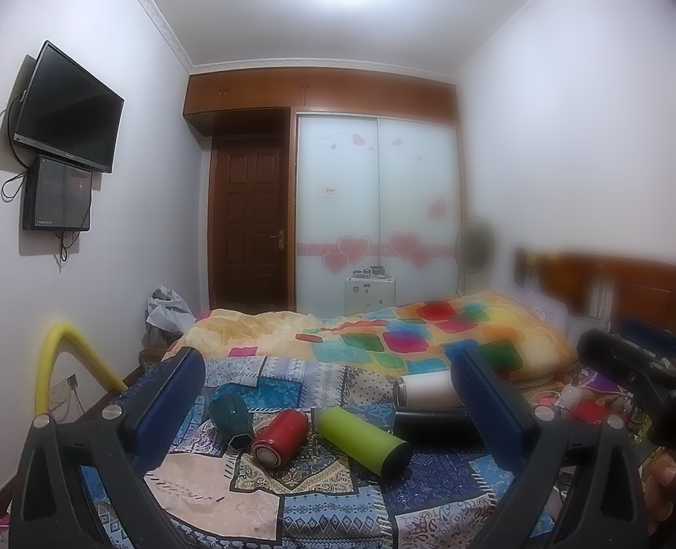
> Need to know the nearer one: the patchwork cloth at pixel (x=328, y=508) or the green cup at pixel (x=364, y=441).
the patchwork cloth
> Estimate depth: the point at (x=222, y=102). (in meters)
2.15 m
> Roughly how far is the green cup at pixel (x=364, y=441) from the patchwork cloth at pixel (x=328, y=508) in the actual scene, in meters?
0.12 m
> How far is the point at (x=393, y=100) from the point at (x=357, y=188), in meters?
0.91 m
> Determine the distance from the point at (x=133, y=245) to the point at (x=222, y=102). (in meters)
1.49 m
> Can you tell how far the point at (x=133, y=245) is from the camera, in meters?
1.56 m
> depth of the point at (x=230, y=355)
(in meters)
0.84 m
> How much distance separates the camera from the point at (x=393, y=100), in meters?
2.30 m
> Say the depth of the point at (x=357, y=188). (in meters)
2.39 m
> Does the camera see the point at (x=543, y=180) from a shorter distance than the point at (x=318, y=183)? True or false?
true
